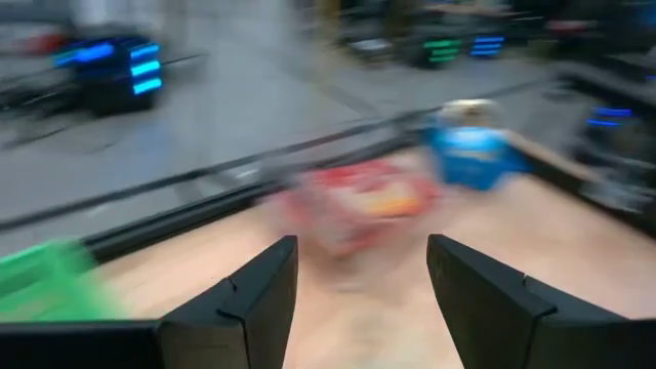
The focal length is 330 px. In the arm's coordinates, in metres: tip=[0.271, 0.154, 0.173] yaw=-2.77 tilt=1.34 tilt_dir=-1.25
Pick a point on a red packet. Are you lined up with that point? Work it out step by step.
Red packet: pixel (358, 205)
Going straight down, the gripper lands: below the picture
Error right in the picture ≈ 0.050 m
Error up in the picture ≈ 0.211 m
Picture right, in the arm's axes = (cos(yaw), sin(yaw)) = (cos(-2.77), sin(-2.77)) = (-0.932, -0.363)
Picture up, in the arm's axes = (-sin(yaw), cos(yaw)) = (0.363, -0.932)
Move = error right * picture right + error up * picture up = 0.050 * (-0.932, -0.363) + 0.211 * (0.363, -0.932) = (0.030, -0.215) m
Target = tip + move = (0.271, 0.154) + (0.030, -0.215) = (0.301, -0.061) m
Length of the move = sqrt(0.030^2 + (-0.215)^2) = 0.217 m
Lined up (within 0.02 m)? 0.217 >= 0.02, so no
